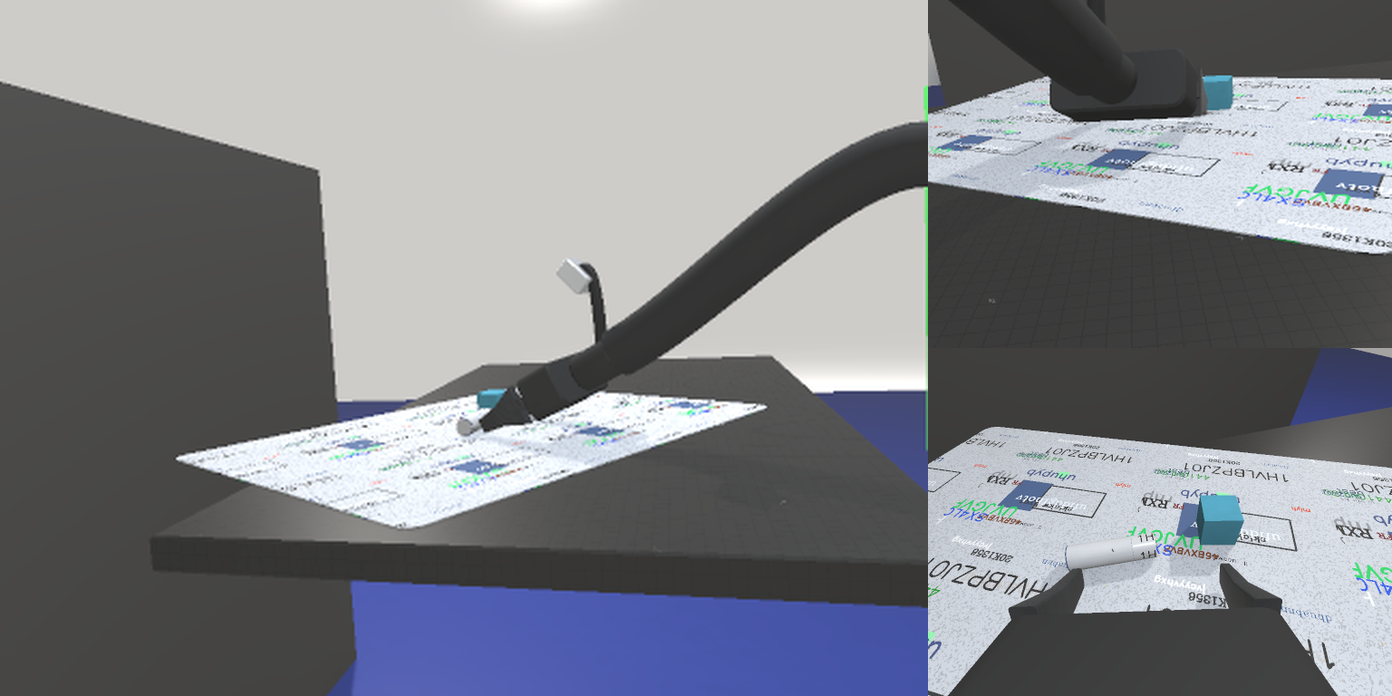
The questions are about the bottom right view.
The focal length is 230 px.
The remaining forward travel before the fingers are even with the battery is 1 centimetre.
Measured left/right from the fingertips, the battery sits 3 centimetres to the left.
The Euclidean distance from the gripper fingertips to the cube is 7 centimetres.
